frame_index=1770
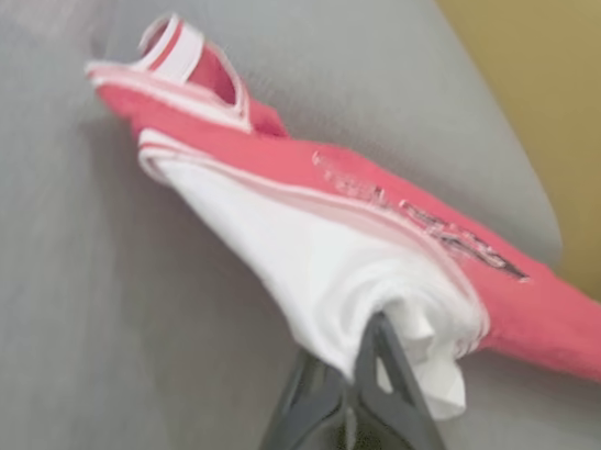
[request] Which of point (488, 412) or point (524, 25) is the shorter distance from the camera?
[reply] point (488, 412)
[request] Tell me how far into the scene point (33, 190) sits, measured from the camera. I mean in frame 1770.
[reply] 20.4 cm
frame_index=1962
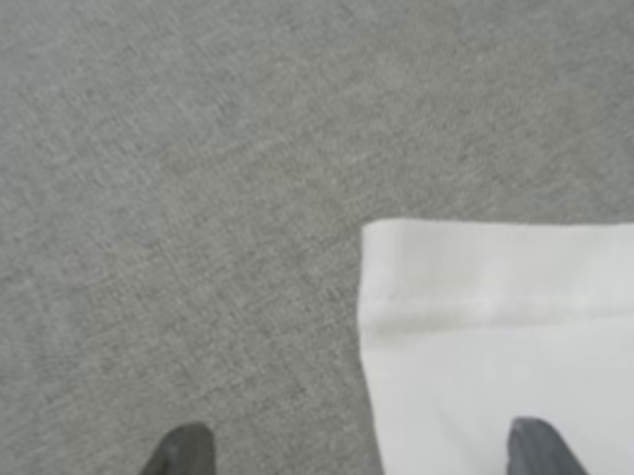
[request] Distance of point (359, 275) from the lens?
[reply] 12.3 cm
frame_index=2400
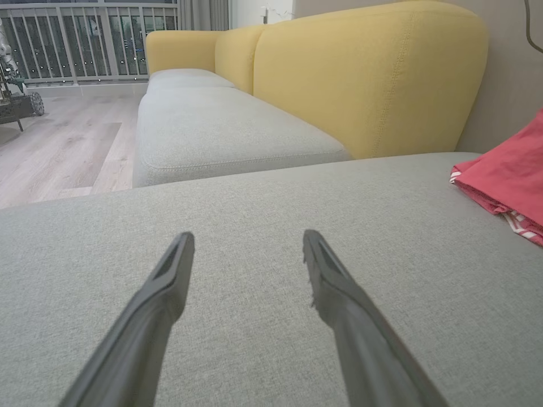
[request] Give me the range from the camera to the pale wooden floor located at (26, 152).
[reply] 147.6 cm
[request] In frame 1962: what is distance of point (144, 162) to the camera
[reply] 13.9 cm
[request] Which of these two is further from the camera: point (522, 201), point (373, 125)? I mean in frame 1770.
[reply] point (522, 201)
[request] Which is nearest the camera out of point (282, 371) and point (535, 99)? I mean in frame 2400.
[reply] point (282, 371)
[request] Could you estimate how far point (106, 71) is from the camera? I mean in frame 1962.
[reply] 15.3 cm
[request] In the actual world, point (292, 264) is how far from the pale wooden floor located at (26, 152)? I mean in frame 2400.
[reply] 194.4 cm
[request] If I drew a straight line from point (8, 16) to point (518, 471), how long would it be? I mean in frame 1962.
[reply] 14.0 cm
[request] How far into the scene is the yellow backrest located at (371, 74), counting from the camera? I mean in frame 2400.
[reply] 70.4 cm
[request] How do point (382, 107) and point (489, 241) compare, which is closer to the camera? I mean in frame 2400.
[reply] point (489, 241)
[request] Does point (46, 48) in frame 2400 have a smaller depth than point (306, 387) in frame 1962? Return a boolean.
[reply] false
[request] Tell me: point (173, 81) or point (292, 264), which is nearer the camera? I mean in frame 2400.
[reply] point (292, 264)
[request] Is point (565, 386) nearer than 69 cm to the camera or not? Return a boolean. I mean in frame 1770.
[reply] true
